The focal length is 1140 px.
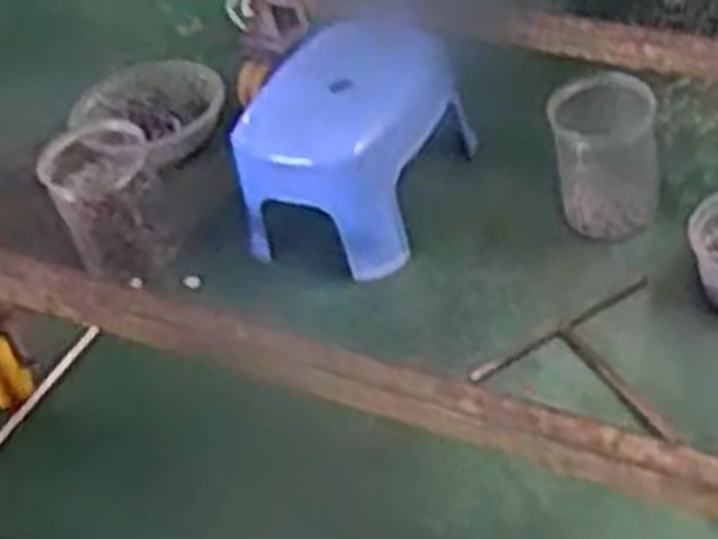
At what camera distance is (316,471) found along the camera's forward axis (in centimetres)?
97.4

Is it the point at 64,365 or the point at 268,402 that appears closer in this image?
the point at 268,402

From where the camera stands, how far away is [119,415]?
1.098 metres

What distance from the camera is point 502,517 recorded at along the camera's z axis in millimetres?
911

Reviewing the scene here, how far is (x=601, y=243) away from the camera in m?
1.131

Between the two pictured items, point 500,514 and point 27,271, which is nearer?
point 500,514

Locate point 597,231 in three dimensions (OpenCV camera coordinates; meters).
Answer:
(0.241, -0.037, 1.136)

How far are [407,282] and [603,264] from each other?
0.198m

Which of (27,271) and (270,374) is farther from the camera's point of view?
(27,271)

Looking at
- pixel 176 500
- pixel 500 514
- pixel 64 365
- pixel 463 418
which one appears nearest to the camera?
pixel 463 418

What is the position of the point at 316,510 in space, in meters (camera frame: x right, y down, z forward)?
(-0.026, 0.188, 0.953)

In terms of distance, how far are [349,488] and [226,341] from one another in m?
0.159

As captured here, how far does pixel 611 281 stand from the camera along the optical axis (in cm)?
109.0

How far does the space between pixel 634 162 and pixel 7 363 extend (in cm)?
60.3

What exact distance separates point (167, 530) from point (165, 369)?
0.166m

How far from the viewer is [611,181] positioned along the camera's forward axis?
1.104 meters

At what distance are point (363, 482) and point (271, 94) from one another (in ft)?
1.471

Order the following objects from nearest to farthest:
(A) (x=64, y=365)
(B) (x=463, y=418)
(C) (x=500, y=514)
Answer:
1. (B) (x=463, y=418)
2. (C) (x=500, y=514)
3. (A) (x=64, y=365)

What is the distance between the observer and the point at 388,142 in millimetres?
1141

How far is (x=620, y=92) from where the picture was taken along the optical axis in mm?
1060

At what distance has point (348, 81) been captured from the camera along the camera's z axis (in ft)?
4.011

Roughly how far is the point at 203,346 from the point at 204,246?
381 millimetres

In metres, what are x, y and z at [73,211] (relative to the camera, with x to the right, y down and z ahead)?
(-0.264, -0.060, 1.188)
